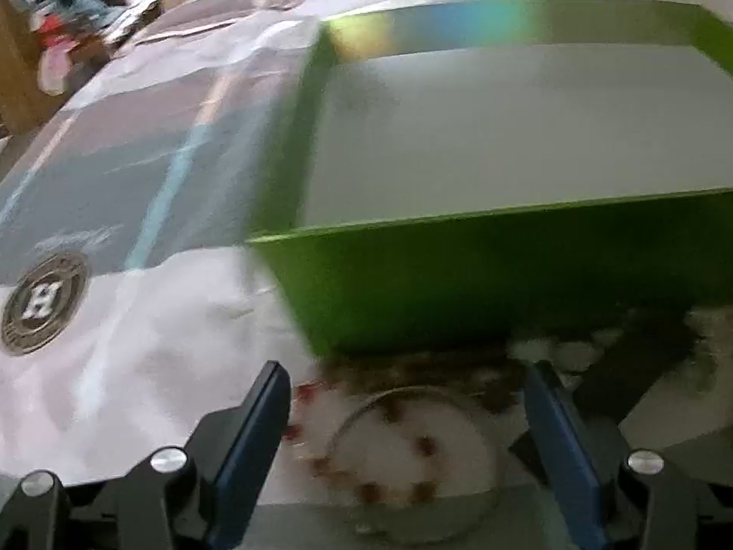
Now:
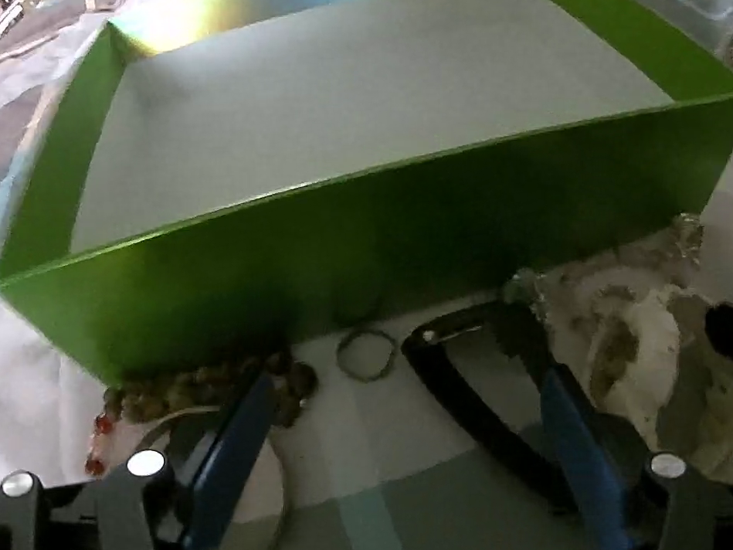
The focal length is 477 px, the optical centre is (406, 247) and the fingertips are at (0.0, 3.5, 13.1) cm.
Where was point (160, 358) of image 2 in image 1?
[374, 338]
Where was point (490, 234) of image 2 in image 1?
[670, 272]
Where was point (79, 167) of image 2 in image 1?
[304, 151]
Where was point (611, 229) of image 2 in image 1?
out of view
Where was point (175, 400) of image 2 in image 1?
[398, 377]
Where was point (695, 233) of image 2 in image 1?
out of view
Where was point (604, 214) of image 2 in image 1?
out of view
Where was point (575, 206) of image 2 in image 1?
out of view
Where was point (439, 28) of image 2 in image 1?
[620, 80]
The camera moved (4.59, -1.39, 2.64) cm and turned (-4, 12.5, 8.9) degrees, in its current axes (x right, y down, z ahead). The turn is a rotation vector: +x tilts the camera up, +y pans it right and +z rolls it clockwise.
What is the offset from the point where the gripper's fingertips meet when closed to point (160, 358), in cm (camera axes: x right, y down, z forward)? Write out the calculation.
Same point in image 1: (374, 338)
Lens distortion: too large to triangulate
Depth: about 15.3 cm
Right of the camera: about -8.9 cm
Down from the camera: about 4.0 cm
Offset = (right, down, depth) - fingertips = (-8.9, 4.0, 15.3) - (0.0, 3.5, 13.1) = (-8.9, 0.5, 2.2) cm
Between the fingers? no
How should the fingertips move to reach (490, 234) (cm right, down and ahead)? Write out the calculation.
Same point in image 1: (670, 272)
Lens distortion: too large to triangulate
Depth: about 15.4 cm
Right of the camera = (x - centre x) * depth / focal length = (490 - 406) * 15.4 / 477 = 2.7 cm
Down from the camera = (y - centre y) * depth / focal length = (234 - 247) * 15.4 / 477 = -0.4 cm
Offset = (right, down, depth) - fingertips = (2.7, -0.4, 15.4) - (0.0, 3.5, 13.1) = (2.7, -3.9, 2.3) cm
Between the fingers? no
